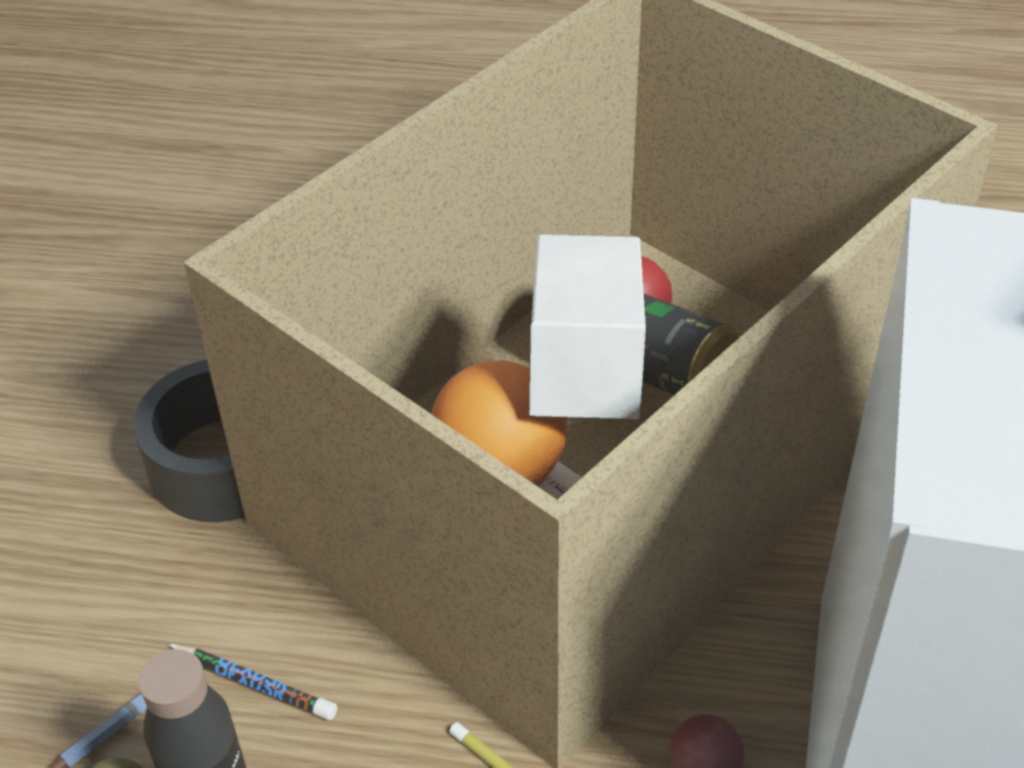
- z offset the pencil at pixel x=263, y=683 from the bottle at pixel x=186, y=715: 14.1 centimetres
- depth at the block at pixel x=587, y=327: 74.1 centimetres
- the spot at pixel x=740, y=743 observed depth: 78.2 centimetres
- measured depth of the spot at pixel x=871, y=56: 127.0 centimetres
